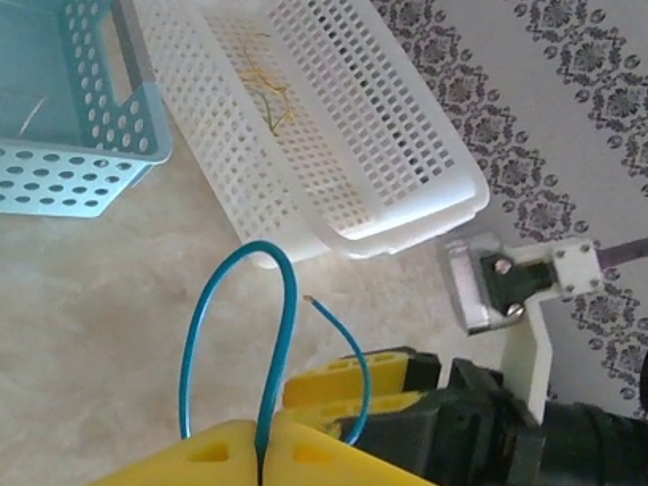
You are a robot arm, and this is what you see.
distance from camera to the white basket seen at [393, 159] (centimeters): 62.6
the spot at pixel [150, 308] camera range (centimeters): 40.8
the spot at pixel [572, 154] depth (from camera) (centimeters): 71.1
